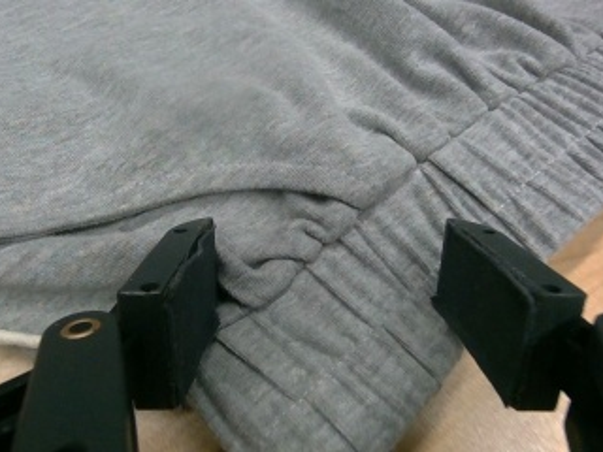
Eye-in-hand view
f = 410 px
### Hey, which is nearer the camera, the spot at x=404, y=151 or the spot at x=31, y=272?
spot at x=31, y=272

### Which one is less deep in the scene, the gathered waistband at x=379, y=274 or the spot at x=417, y=102?
gathered waistband at x=379, y=274

### Are the camera and the spot at x=270, y=164 less than 22 centimetres apart? Return a boolean.
True

### How far away does the spot at x=97, y=358 sit from the point where this was shot? (Unit: centimeters)
5.8

### Where along the depth axis is the spot at x=225, y=25, counting from the camera? (Unit: centimeters)
16.7

### Estimate how far from the lens the spot at x=490, y=368 is. (Unit: centimeters)
7.9

### How far are the gathered waistband at x=379, y=274 and the spot at x=490, y=368 from each other? (Unit: centimeters)
3.3

### Estimate how far the spot at x=417, y=102 lies from the spot at x=31, y=272 in the physical scene. (Unit: centimeters)
13.0

